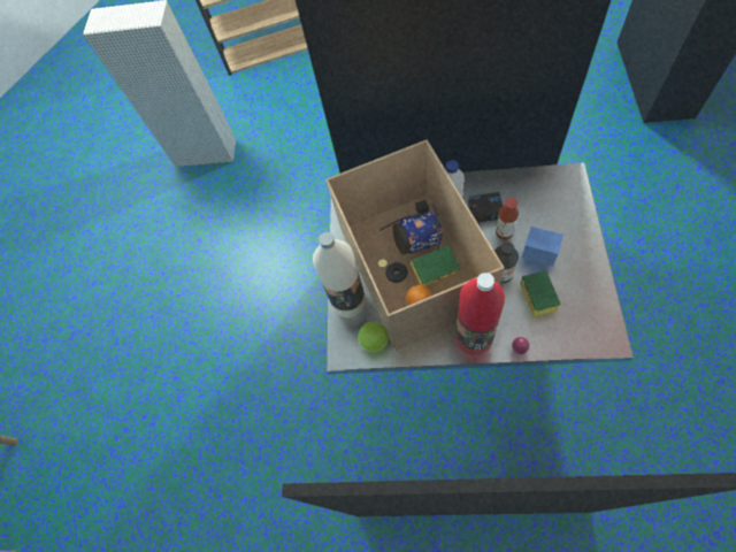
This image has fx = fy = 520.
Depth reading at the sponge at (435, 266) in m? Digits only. 1.23
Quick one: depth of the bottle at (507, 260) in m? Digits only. 1.20
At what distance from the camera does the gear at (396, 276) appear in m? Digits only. 1.32
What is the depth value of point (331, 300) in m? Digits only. 1.23
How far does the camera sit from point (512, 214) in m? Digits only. 1.25
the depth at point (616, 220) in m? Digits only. 2.03
